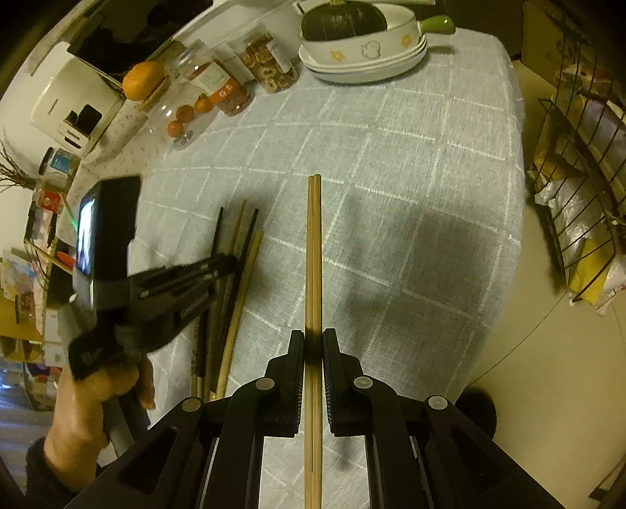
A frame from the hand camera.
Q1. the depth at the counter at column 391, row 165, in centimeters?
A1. 19.2 cm or so.

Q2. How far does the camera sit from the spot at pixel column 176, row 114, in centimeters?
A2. The camera is 29.7 cm from the spot at pixel column 176, row 114.

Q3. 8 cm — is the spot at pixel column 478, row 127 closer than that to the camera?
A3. No.

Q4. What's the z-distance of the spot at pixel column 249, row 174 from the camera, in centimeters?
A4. Roughly 26.1 cm.

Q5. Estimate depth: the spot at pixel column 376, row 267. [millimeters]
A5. The camera is 183 mm from the spot at pixel column 376, row 267.

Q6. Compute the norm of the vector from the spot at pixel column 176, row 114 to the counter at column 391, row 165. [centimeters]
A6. Roughly 37.3 cm.

